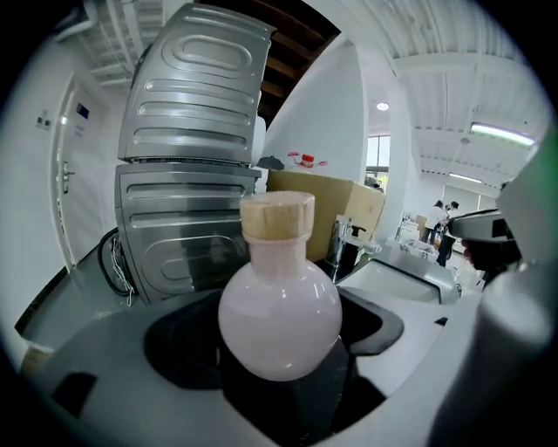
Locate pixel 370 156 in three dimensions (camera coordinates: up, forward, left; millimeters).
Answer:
(3008, 4759, -4062)

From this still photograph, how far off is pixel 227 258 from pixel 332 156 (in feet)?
3.691

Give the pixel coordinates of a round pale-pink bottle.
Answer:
(280, 306)

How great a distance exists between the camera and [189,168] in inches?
14.27

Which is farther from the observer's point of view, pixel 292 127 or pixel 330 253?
pixel 292 127

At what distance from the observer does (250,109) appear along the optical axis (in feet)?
1.317

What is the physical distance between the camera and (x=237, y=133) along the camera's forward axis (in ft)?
1.343

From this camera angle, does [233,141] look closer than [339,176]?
Yes

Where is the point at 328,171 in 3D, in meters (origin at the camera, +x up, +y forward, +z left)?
(0.472, 1.085, -0.436)

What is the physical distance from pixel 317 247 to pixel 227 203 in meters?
0.397

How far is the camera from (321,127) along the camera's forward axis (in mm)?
1073

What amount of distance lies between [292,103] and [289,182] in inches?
61.01

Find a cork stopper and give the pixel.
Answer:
(275, 216)

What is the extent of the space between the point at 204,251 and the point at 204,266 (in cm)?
7.1

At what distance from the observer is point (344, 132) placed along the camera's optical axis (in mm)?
895

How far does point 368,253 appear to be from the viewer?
1.732 ft

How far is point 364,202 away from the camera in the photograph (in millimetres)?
498

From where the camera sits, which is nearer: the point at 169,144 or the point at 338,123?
the point at 169,144

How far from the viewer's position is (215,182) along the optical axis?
0.422m
